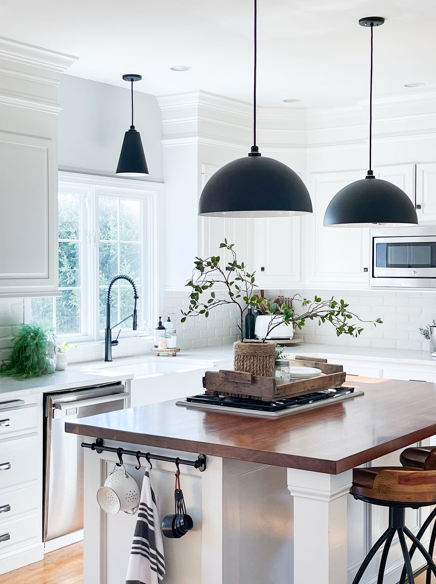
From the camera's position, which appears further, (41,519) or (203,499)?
(41,519)

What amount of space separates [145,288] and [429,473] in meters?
3.19

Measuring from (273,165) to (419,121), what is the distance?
283 centimetres

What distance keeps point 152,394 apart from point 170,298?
119cm

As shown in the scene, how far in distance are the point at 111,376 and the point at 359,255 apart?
2.26 meters

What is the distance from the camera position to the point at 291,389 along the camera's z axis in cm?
292

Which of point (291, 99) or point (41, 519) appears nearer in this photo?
point (41, 519)

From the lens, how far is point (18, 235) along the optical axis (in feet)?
12.5

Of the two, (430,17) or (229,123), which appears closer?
(430,17)

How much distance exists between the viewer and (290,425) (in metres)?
2.54

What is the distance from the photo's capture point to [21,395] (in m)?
3.49

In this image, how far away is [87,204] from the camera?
15.4 ft

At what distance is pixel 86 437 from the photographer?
145 inches

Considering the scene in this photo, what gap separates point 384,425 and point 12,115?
2.61 metres

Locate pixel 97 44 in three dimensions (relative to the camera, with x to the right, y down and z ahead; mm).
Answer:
(-670, -1375, 3760)

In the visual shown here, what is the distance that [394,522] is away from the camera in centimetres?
255

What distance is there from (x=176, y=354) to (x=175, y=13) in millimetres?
2521

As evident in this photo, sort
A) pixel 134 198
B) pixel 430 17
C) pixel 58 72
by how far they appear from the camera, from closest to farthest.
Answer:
pixel 430 17 → pixel 58 72 → pixel 134 198

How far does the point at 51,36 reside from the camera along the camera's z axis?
3.61 meters

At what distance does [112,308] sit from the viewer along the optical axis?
4.89 metres

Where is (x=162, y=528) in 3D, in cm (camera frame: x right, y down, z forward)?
(-19, 82, 235)

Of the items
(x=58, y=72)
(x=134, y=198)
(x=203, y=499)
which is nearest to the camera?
(x=203, y=499)

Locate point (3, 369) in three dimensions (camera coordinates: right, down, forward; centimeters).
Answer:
(-127, 46, 400)
